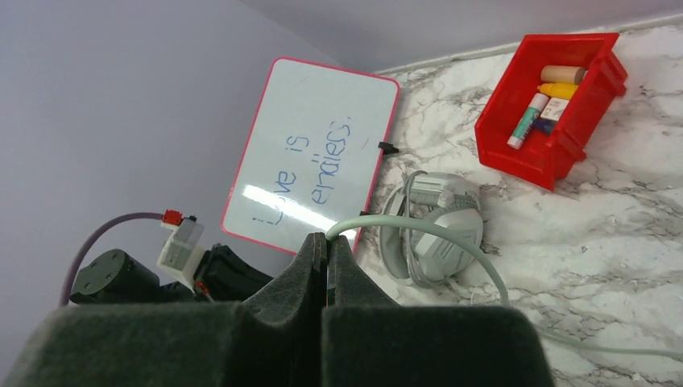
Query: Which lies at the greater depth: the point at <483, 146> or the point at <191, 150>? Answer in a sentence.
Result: The point at <191, 150> is farther.
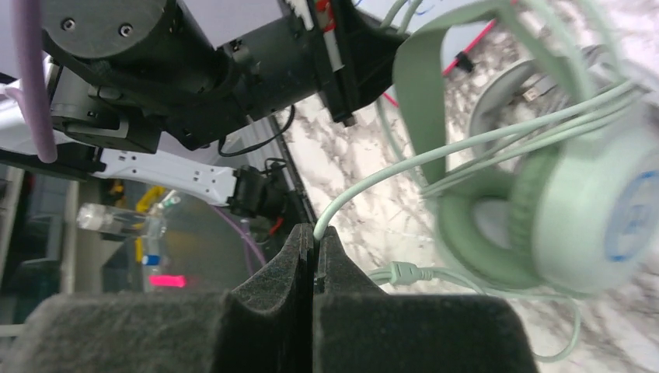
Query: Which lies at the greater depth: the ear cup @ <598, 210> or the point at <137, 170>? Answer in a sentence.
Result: The point at <137, 170> is farther.
